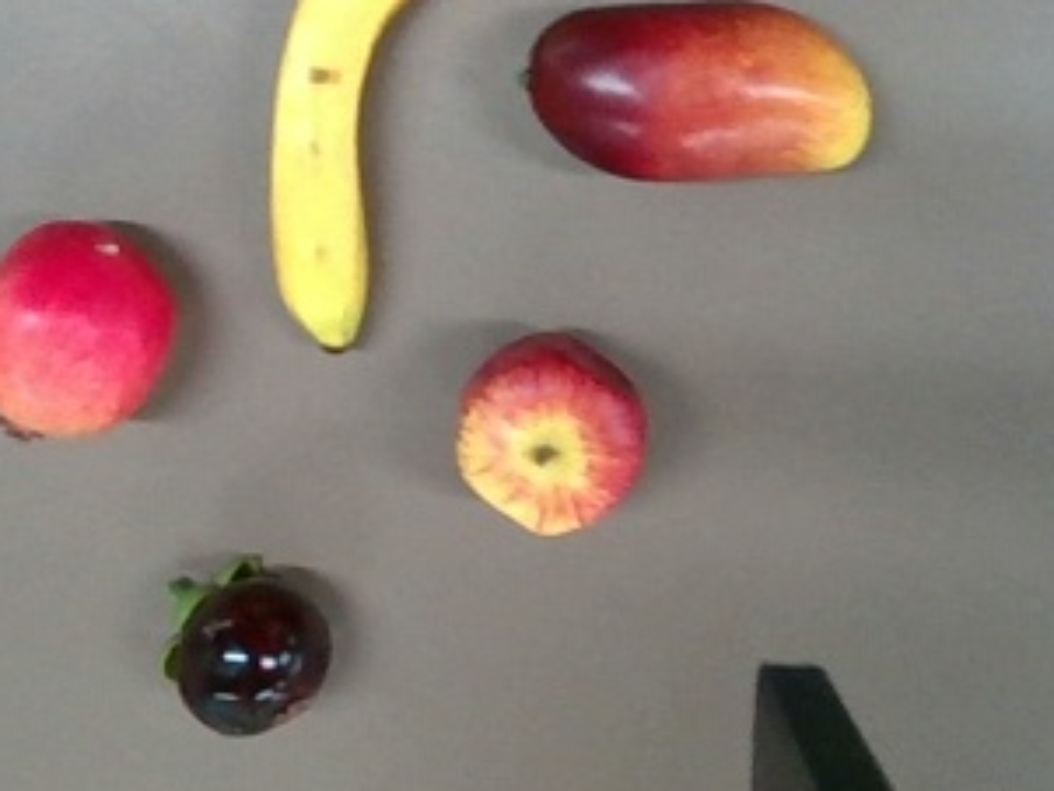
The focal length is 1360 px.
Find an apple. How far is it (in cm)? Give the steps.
Position in the image: (551, 435)
Opposite edges: (483, 367), (619, 503)
Size in pixels = √((619 - 483)² + (503 - 367)²) = 192 px
Real size ≈ 6.8 cm
Distance from the camera = focal length × real size / size in pixels = 1360 × 6.8 / 192 = 48.2 cm
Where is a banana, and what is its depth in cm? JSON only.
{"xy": [344, 89], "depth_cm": 49.6}
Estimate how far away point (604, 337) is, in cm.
53.2
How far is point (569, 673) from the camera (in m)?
0.550
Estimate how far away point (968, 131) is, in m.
0.510
